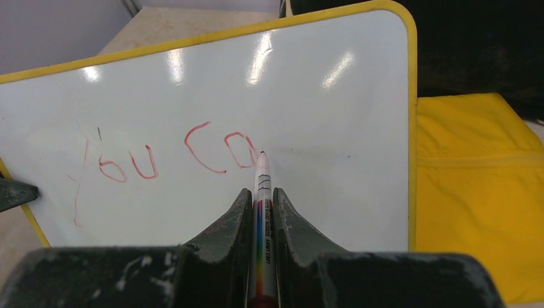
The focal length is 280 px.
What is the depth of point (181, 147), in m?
0.223
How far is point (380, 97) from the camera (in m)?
0.195
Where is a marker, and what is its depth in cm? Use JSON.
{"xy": [261, 287], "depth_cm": 8.7}
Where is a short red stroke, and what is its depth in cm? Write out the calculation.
Position in the image: (106, 163)
Opposite edges: (99, 163), (127, 179)
Size in pixels = √((127 − 99)² + (179 − 163)²) = 32 px
True size ≈ 2.7 cm
Depth = focal length × true size ÷ size in pixels = 280 × 2.7 ÷ 32 = 23.6 cm
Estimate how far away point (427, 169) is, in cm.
32.0
